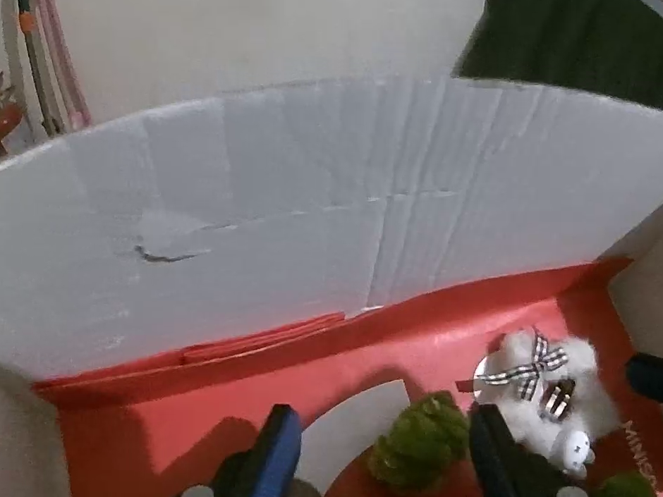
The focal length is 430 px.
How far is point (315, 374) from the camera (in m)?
0.159
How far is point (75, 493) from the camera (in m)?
0.118
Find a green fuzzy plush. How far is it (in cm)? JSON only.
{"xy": [412, 457], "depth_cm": 13.2}
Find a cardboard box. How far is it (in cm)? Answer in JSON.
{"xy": [169, 269], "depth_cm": 9.9}
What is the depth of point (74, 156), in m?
0.062
